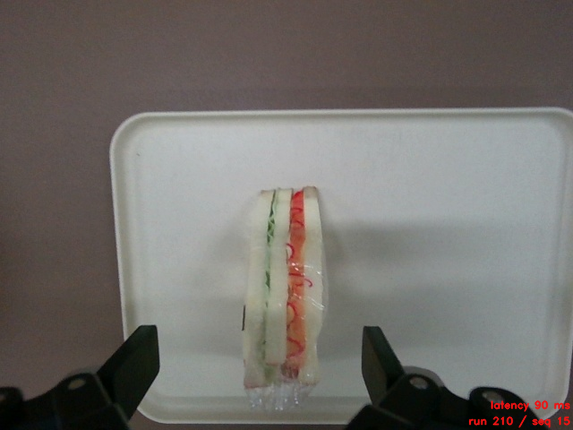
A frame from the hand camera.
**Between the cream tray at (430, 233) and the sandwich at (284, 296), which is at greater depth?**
the cream tray

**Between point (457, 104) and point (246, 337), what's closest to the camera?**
point (246, 337)

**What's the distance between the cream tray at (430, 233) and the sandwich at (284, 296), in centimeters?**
14.3 cm

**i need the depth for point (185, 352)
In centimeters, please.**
30.1 cm

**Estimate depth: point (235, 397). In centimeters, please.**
30.5 cm

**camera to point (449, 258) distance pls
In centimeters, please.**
28.6 cm

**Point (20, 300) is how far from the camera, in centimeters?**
30.1 cm

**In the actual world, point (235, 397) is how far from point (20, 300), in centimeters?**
20.6 cm

